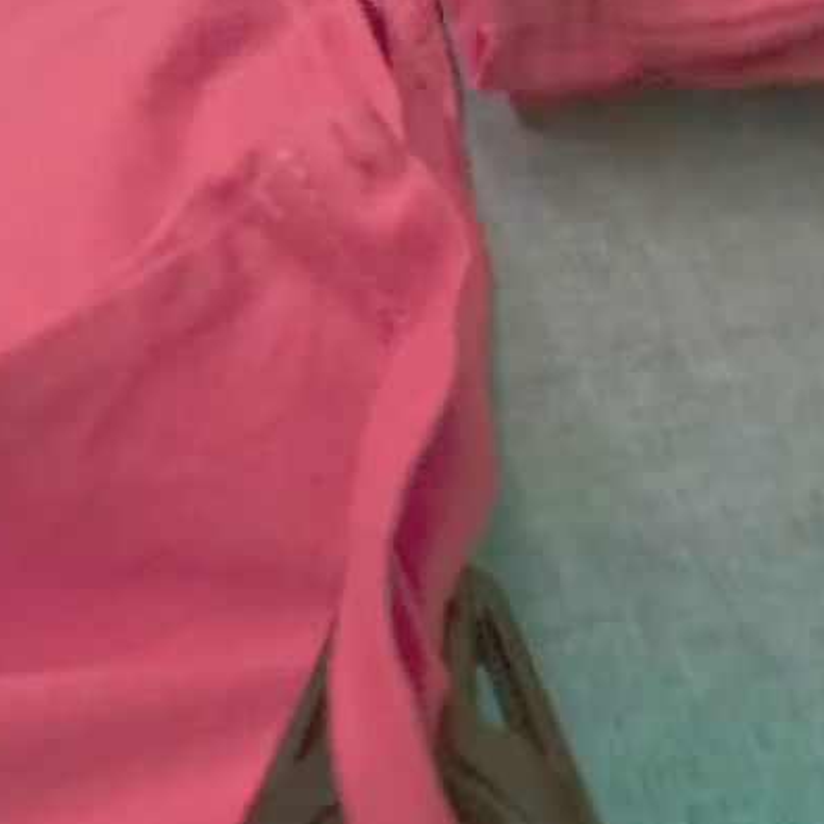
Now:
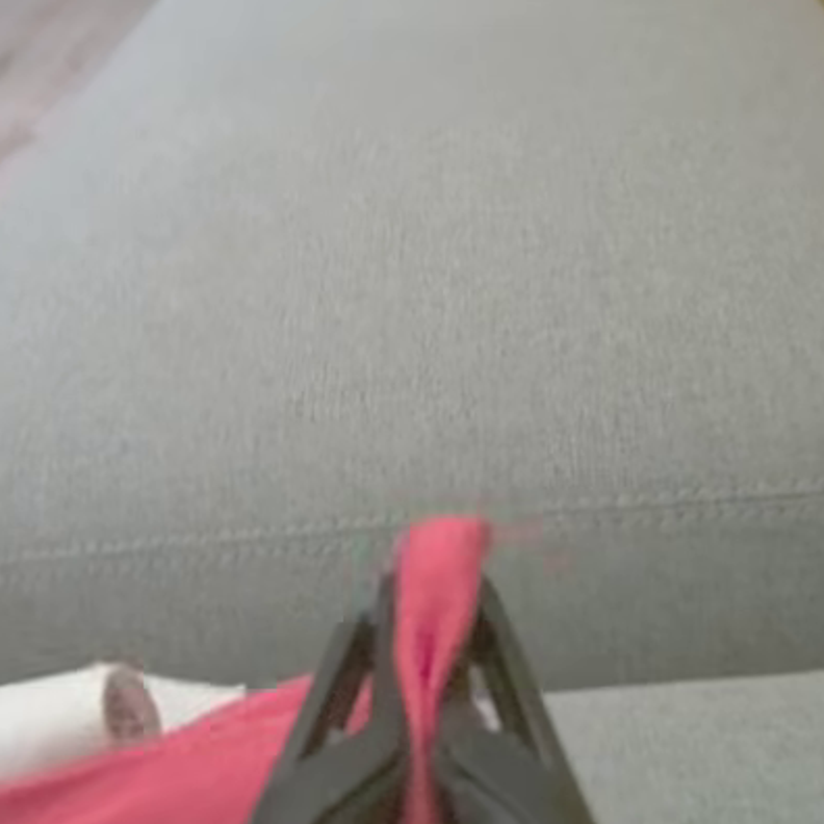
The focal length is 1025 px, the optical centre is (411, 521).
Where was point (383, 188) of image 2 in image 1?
out of view
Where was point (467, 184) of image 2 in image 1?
out of view
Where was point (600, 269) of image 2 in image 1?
out of view
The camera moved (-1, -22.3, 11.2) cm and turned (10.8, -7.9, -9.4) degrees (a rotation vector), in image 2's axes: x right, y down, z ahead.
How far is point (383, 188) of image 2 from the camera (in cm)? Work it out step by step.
Same point in image 1: out of view, so can't triangulate
Depth by eye: about 48.6 cm
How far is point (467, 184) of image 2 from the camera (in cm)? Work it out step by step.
Same point in image 1: out of view, so can't triangulate
Depth by eye: about 47.7 cm
